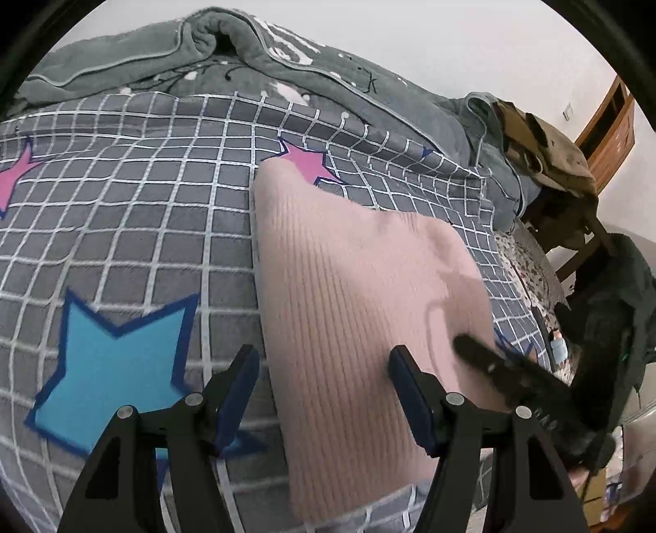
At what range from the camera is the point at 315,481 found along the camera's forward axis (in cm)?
9.6

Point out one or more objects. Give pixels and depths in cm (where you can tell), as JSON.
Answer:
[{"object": "grey checked bed sheet", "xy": [144, 213], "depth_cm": 18.3}, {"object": "folded pink ribbed sweater", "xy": [349, 287], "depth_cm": 15.1}, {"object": "rumpled grey quilt", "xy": [246, 53]}, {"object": "dark garment", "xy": [615, 307]}]

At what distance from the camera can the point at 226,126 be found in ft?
0.987

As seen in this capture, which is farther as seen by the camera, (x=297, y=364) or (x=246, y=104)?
(x=246, y=104)

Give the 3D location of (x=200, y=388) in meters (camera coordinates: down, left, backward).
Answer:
(0.061, 0.074, -0.128)

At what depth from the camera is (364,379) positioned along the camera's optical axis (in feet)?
0.397

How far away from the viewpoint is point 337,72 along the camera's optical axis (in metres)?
0.335

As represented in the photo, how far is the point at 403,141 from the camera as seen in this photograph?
37.7 cm

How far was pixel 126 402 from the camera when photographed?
10.2 centimetres

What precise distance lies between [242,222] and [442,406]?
0.216 meters

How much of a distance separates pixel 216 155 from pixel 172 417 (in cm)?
30.0

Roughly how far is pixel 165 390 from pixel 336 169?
13.91 inches

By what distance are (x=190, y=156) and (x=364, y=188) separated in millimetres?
244

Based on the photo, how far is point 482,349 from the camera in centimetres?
15.3

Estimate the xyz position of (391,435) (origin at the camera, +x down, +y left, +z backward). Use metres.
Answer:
(0.075, -0.033, -0.107)

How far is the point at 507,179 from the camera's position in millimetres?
465

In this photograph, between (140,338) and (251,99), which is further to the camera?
(251,99)

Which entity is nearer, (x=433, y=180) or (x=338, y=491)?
(x=338, y=491)
